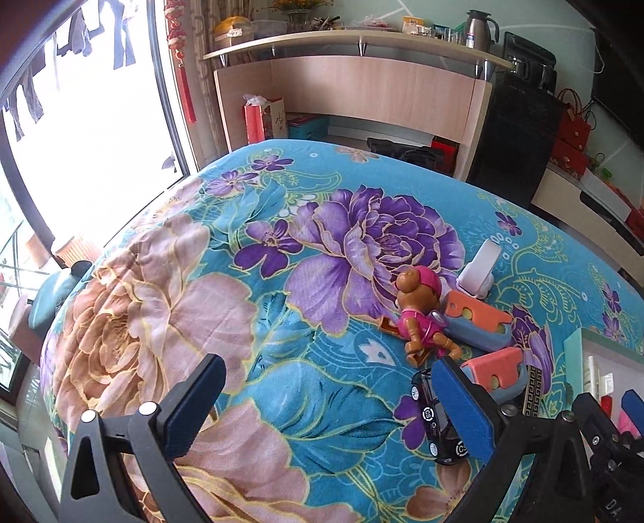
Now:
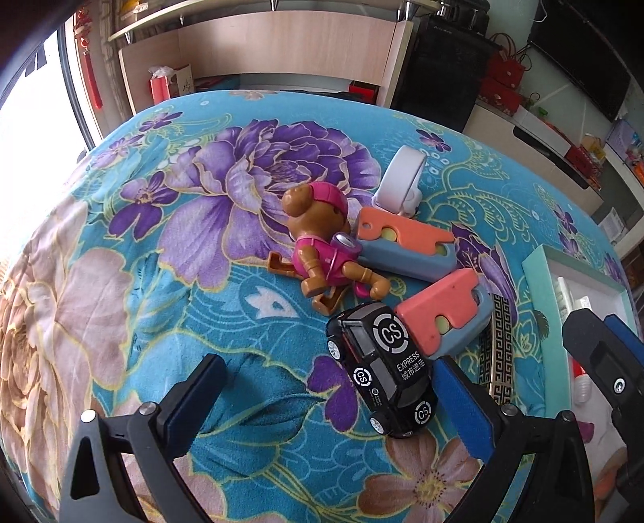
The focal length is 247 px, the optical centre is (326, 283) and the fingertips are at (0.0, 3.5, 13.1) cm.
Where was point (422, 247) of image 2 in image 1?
[488, 326]
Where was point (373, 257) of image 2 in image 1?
[453, 330]
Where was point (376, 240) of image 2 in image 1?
[458, 318]
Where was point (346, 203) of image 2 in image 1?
[440, 286]
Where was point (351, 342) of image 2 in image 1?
[426, 389]
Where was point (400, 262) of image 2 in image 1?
[471, 335]
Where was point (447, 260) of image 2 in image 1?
[504, 338]
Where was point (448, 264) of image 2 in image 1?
[504, 340]
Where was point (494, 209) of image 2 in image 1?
[549, 292]
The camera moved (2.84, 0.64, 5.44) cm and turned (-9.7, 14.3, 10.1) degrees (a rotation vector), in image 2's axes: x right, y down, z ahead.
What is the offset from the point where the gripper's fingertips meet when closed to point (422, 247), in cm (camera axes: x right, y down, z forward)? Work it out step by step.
In image 1: (488, 326)
Lens distortion: too large to triangulate
Estimated depth ≈ 14.5 cm
Right of the camera ≈ 5.9 cm
Down from the camera ≈ -2.3 cm
From the fingertips = (right, down, depth) - fingertips = (5.9, -2.3, 14.5) - (0.0, 3.5, 13.1) = (5.9, -5.8, 1.4) cm
If I closed now, would that point be between the fingertips? no
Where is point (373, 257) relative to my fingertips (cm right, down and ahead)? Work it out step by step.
In image 1: (453, 330)
Lens distortion: too large to triangulate
Estimated depth ≈ 14.3 cm
Right of the camera = (x - centre x) * depth / focal length = (373 - 326) * 14.3 / 247 = 2.7 cm
Down from the camera = (y - centre y) * depth / focal length = (257 - 283) * 14.3 / 247 = -1.5 cm
From the fingertips = (right, down, depth) - fingertips = (2.7, -1.5, 14.3) - (0.0, 3.5, 13.1) = (2.7, -5.0, 1.2) cm
If I closed now, would that point be between the fingertips? no
